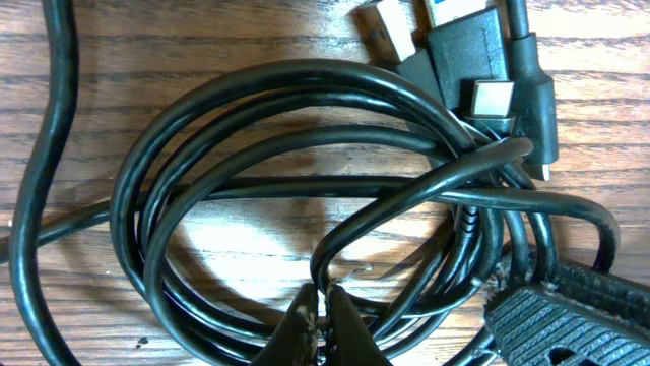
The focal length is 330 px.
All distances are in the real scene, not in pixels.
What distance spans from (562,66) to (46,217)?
146mm

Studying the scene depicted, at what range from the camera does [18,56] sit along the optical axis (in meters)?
0.070

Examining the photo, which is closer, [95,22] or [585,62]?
[95,22]

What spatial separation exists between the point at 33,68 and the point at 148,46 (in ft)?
0.082

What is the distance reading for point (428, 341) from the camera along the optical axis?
0.133m

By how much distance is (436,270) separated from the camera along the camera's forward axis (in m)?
0.108

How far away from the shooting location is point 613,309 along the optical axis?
3.91 inches

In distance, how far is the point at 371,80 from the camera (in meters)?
0.072

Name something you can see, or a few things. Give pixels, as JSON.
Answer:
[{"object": "cables", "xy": [304, 187]}]

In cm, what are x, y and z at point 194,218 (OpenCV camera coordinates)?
(-3.7, 1.0, 9.3)

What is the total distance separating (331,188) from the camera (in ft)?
0.291

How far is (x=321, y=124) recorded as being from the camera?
0.286 feet

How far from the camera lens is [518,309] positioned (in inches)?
4.11

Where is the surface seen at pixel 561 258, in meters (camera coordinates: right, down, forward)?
(0.081, 0.026, 0.113)

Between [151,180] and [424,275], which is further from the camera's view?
[424,275]

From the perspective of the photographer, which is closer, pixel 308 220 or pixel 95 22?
pixel 95 22
